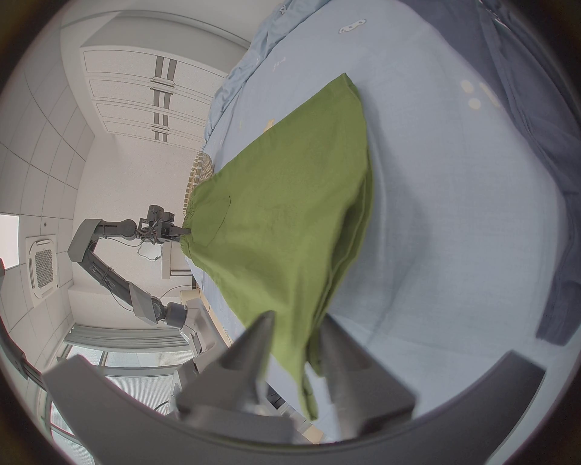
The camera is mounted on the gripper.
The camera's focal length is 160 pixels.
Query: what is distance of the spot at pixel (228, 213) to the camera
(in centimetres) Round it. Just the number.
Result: 28
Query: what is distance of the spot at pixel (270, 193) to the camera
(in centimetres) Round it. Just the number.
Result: 19
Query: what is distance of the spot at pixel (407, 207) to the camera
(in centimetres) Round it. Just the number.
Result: 9
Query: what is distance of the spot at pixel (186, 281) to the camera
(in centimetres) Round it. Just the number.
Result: 317
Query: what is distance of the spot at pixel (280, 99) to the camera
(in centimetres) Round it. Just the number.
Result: 24
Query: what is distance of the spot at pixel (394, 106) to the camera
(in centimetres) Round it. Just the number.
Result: 9
